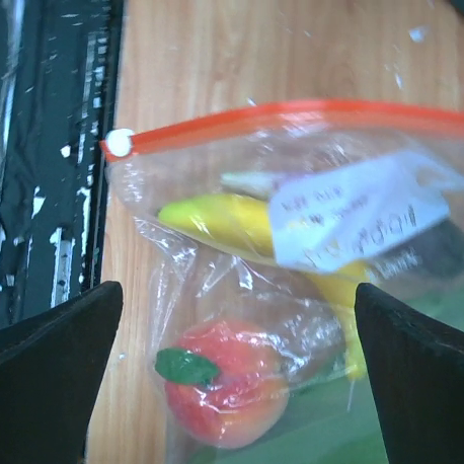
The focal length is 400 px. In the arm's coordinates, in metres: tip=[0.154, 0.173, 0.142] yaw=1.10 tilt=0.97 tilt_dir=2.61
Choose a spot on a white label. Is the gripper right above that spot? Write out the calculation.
White label: pixel (344, 215)
Where the gripper would land: (226, 287)
Offset right in the picture ≈ 0.054 m
Offset up in the picture ≈ 0.035 m
Picture right, in the arm's axes = (cos(yaw), sin(yaw)) = (cos(1.10), sin(1.10)) = (0.454, 0.891)
Picture up, in the arm's axes = (-sin(yaw), cos(yaw)) = (-0.891, 0.454)
Move = offset right · picture right + offset up · picture up = 0.054 · (0.454, 0.891) + 0.035 · (-0.891, 0.454) = (-0.007, 0.064) m
Goal = tip + move = (0.154, 0.173) + (-0.007, 0.064) = (0.147, 0.237) m
Length of the move = √((-0.007)² + 0.064²) = 0.064 m
Lined up (within 0.02 m)? 0.064 ≥ 0.02, so no
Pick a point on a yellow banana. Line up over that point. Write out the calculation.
Yellow banana: pixel (226, 222)
Where the gripper would land: (226, 287)
Offset right in the picture ≈ -0.002 m
Offset up in the picture ≈ 0.041 m
Picture right, in the arm's axes = (cos(yaw), sin(yaw)) = (cos(1.10), sin(1.10)) = (0.454, 0.891)
Picture up, in the arm's axes = (-sin(yaw), cos(yaw)) = (-0.891, 0.454)
Move = offset right · picture right + offset up · picture up = -0.002 · (0.454, 0.891) + 0.041 · (-0.891, 0.454) = (-0.037, 0.017) m
Goal = tip + move = (0.154, 0.173) + (-0.037, 0.017) = (0.117, 0.190) m
Length of the move = √((-0.037)² + 0.017²) = 0.041 m
Lined up to begin with (within 0.02 m)? 0.041 ≥ 0.02, so no
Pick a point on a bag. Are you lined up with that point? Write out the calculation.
Bag: pixel (278, 207)
Where the gripper would land: (226, 287)
Offset right in the picture ≈ 0.022 m
Offset up in the picture ≈ 0.040 m
Picture right, in the arm's axes = (cos(yaw), sin(yaw)) = (cos(1.10), sin(1.10)) = (0.454, 0.891)
Picture up, in the arm's axes = (-sin(yaw), cos(yaw)) = (-0.891, 0.454)
Move = offset right · picture right + offset up · picture up = 0.022 · (0.454, 0.891) + 0.040 · (-0.891, 0.454) = (-0.026, 0.038) m
Goal = tip + move = (0.154, 0.173) + (-0.026, 0.038) = (0.128, 0.211) m
Length of the move = √((-0.026)² + 0.038²) = 0.046 m
Lined up (within 0.02 m)? 0.046 ≥ 0.02, so no
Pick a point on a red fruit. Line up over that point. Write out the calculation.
Red fruit: pixel (228, 412)
Where the gripper would land: (226, 287)
Offset right in the picture ≈ 0.000 m
Offset up in the picture ≈ -0.065 m
Picture right, in the arm's axes = (cos(yaw), sin(yaw)) = (cos(1.10), sin(1.10)) = (0.454, 0.891)
Picture up, in the arm's axes = (-sin(yaw), cos(yaw)) = (-0.891, 0.454)
Move = offset right · picture right + offset up · picture up = 0.000 · (0.454, 0.891) + (-0.065) · (-0.891, 0.454) = (0.058, -0.030) m
Goal = tip + move = (0.154, 0.173) + (0.058, -0.030) = (0.212, 0.143) m
Length of the move = √(0.058² + (-0.030)²) = 0.065 m
Lined up to begin with (within 0.02 m)? 0.065 ≥ 0.02, so no
